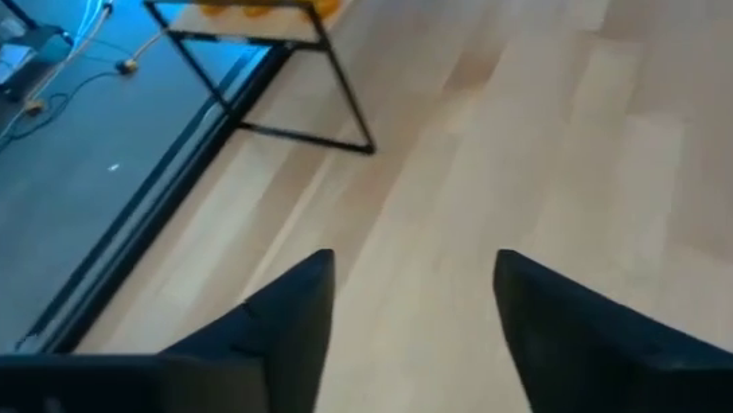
Measured from the camera, the closer of the surface at x=605, y=293 and the surface at x=26, y=90 is the surface at x=605, y=293.
Of the surface at x=544, y=283 and the surface at x=34, y=102, the one nearer the lens is the surface at x=544, y=283.
Straight-line distance, the surface at x=690, y=163 to the surface at x=605, y=293: 0.14 m.
The straight-line distance between the surface at x=127, y=84 and the surface at x=26, y=90 is 0.92 m.
Given the surface at x=127, y=84 and the surface at x=4, y=297, the farther one from the lens is the surface at x=127, y=84.
Between the surface at x=34, y=102 and the surface at x=4, y=297, the distance is 1.47 m.
